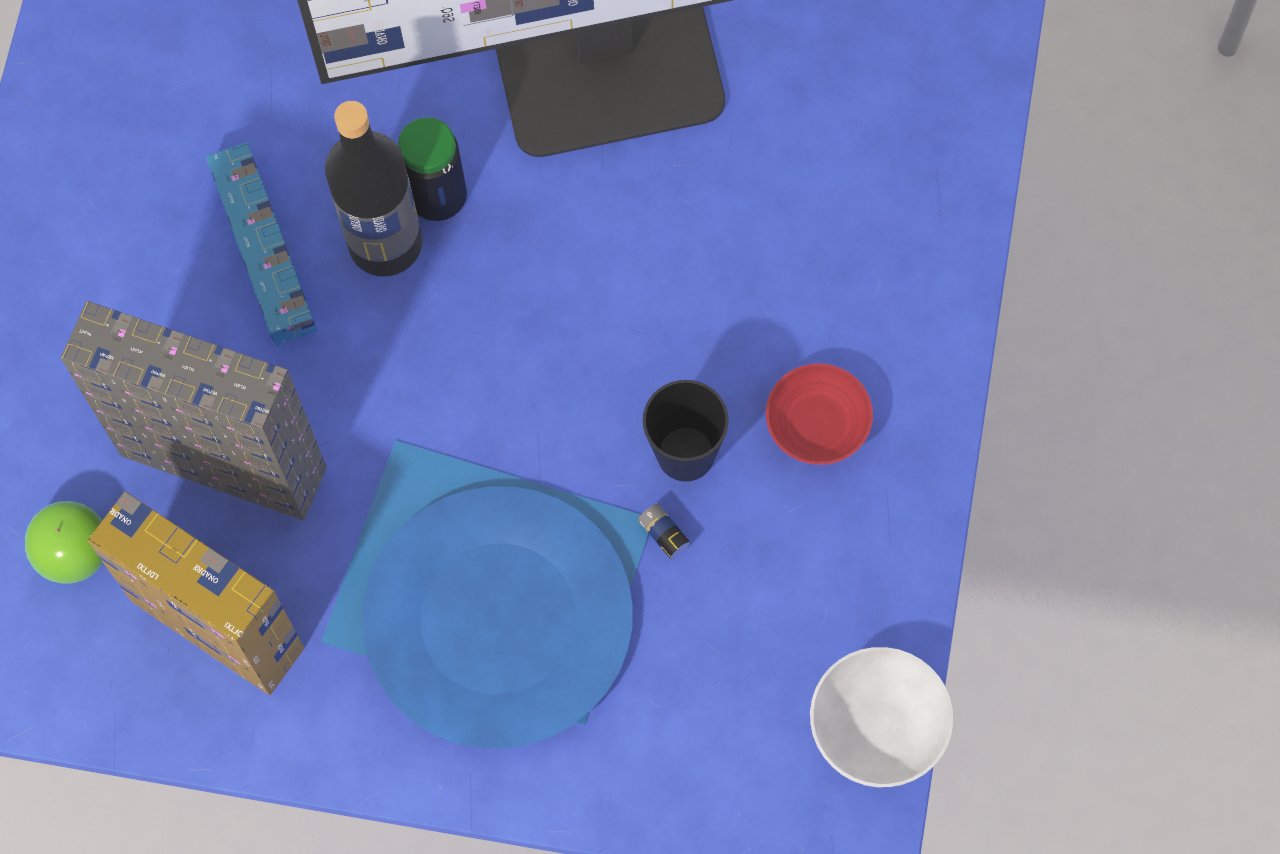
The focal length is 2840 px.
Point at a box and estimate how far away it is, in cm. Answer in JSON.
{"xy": [261, 244], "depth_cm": 284.4}
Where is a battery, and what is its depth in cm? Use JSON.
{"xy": [664, 531], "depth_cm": 274.9}
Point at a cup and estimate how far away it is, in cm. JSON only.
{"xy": [685, 428], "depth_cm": 280.8}
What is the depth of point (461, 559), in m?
2.766
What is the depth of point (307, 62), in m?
2.949
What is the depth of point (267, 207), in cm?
285.7
